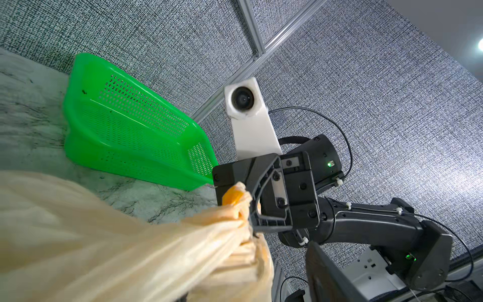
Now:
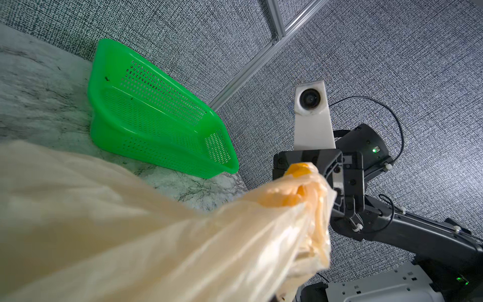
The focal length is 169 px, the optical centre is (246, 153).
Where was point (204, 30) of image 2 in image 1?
[187, 45]
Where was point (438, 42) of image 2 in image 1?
[396, 63]
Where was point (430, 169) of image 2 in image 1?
[397, 175]
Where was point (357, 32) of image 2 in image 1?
[329, 52]
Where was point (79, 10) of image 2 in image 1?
[56, 24]
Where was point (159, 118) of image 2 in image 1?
[140, 131]
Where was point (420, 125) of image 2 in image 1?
[386, 135]
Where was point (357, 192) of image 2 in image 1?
moved
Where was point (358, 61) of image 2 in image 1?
[331, 78]
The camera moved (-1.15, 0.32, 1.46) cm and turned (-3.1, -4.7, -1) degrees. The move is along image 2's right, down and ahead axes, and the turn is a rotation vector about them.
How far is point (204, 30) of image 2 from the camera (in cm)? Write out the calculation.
In image 1: (187, 45)
Lens distortion: small, but non-square pixels can throw off triangulation
Estimated depth ≈ 54.8 cm
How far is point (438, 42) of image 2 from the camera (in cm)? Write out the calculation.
In image 1: (396, 63)
Lens distortion: small, but non-square pixels can throw off triangulation
Estimated depth ≈ 55.6 cm
